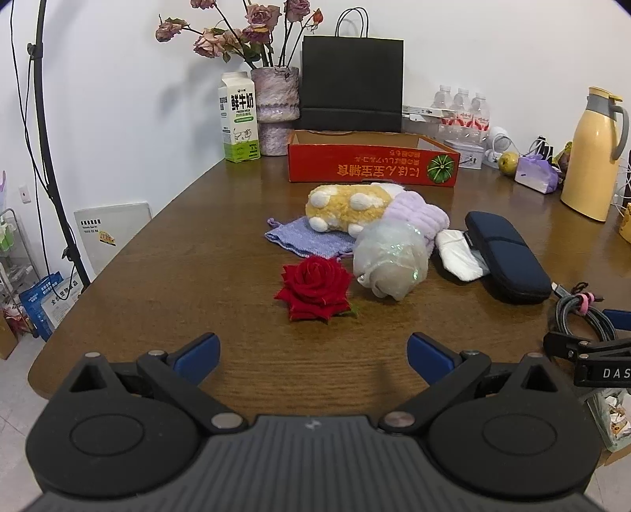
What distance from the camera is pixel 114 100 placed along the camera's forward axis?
72.0cm

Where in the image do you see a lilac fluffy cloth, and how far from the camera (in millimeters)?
(418, 215), 264 millimeters

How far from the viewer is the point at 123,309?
232 mm

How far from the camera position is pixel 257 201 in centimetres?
45.0

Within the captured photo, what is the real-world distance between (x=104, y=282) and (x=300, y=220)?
0.247 metres

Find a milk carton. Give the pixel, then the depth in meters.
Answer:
(239, 118), 0.639 meters

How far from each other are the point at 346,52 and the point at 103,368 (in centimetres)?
76.9

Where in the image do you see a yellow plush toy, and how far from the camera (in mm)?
(347, 207), 304 mm

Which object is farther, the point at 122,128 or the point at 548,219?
the point at 122,128

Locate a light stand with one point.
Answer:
(47, 157)

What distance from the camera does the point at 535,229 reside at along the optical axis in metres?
0.383

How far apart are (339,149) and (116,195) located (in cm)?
89.6

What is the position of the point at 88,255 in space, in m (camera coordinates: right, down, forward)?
(-1.015, -0.034, 1.042)

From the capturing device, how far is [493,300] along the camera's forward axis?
24.1 cm

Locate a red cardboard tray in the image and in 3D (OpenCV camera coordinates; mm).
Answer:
(373, 164), at (107, -178, 504)

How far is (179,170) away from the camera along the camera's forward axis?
0.869 m

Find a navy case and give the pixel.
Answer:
[507, 256]

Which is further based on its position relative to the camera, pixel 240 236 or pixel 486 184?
pixel 486 184

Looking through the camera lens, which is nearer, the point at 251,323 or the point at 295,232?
the point at 251,323

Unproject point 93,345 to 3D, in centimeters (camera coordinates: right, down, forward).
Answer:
(-18.6, 7.1, 19.0)

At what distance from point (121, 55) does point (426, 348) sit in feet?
3.703

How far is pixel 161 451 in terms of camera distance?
4.4cm

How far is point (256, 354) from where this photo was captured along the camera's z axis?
19.7 cm
